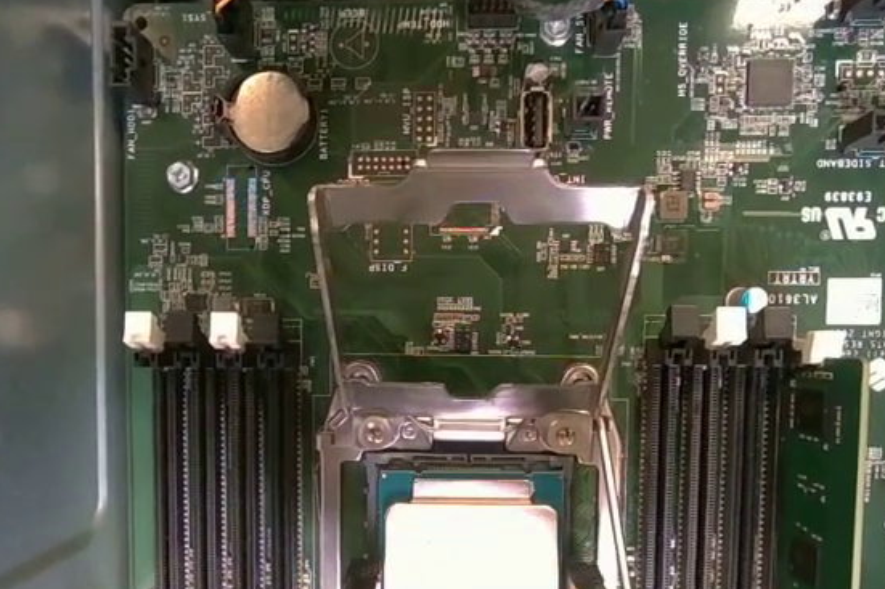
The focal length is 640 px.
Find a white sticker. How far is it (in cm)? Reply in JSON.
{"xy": [855, 299], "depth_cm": 15.5}
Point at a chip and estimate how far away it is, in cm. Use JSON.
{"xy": [768, 74], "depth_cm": 15.3}
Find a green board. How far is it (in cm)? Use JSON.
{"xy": [803, 220], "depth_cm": 15.4}
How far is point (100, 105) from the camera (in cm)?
15.6
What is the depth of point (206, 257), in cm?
16.3
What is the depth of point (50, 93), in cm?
13.8
